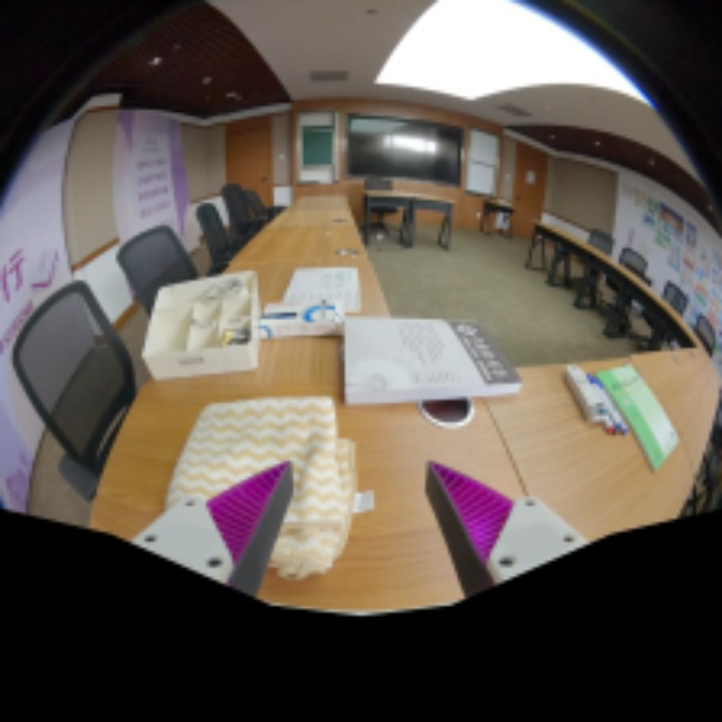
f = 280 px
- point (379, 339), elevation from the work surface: 2.5 cm
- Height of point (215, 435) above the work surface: 6.2 cm
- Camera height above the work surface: 29.9 cm
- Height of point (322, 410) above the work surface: 6.7 cm
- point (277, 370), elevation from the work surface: 0.0 cm
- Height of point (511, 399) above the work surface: 0.0 cm
